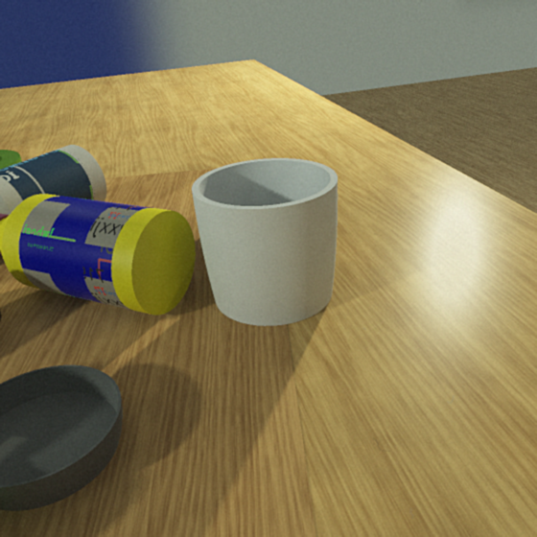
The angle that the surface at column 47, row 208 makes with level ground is 16°.
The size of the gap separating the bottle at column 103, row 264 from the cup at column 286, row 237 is 1.2 cm.
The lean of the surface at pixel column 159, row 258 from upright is 0°.
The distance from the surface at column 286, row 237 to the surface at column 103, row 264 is 11.2 cm.
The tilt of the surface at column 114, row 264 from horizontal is 67°.
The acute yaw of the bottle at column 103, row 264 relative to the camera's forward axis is 62°.
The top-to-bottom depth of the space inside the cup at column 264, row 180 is 7.5 cm.
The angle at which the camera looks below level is 28°.
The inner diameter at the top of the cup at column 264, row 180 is 8.0 cm.
